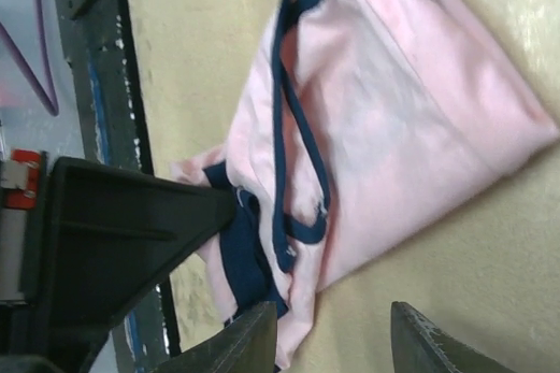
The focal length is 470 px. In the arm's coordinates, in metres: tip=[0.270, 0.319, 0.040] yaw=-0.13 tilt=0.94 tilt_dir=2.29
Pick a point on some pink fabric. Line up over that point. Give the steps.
Pink fabric: at (428, 118)
Going straight down, the gripper lands at: (395, 283)
Gap right in the image: about 0.023 m
Gap up in the image: about 0.058 m
Image right, in the arm's axes = (cos(yaw), sin(yaw)) = (cos(-0.13), sin(-0.13)) = (0.992, -0.130)
Image up, in the arm's axes = (-sin(yaw), cos(yaw)) = (0.130, 0.992)
Move = gap right * image right + gap up * image up = 0.023 * (0.992, -0.130) + 0.058 * (0.130, 0.992) = (0.030, 0.055) m
New position = tip + move = (0.270, 0.319) + (0.030, 0.055) = (0.300, 0.374) m
Length of the move = sqrt(0.030^2 + 0.055^2) = 0.063 m
Lined up before the move (within 0.02 m)? 0.063 >= 0.02, so no
